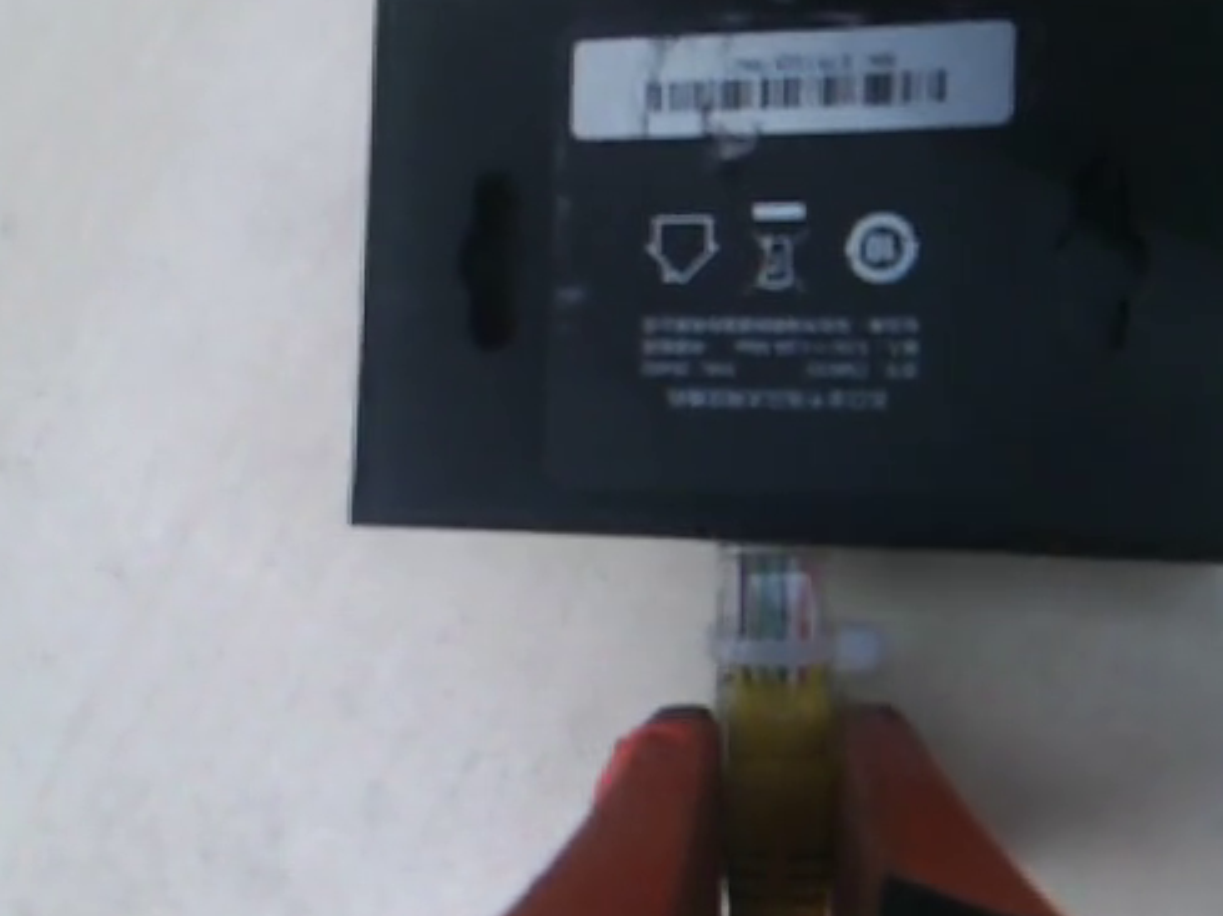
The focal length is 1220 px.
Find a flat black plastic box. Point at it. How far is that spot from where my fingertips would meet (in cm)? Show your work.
Where the fingertips would meet: at (784, 796), depth ≈ 12.0 cm
Flat black plastic box: at (822, 300), depth ≈ 10.7 cm
Forward = object depth − fingertip depth = 10.7 − 12.0 = -1.3 cm
Right of the fingertips ≈ 0.3 cm
Down from the fingertips ≈ -4.6 cm
Total distance = √(forward² + right² + down²) = √((-1.3)² + 0.3² + (-4.6)²) = 4.8 cm
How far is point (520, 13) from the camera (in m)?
0.114
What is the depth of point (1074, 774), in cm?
12.5
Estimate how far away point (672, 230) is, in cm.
10.9
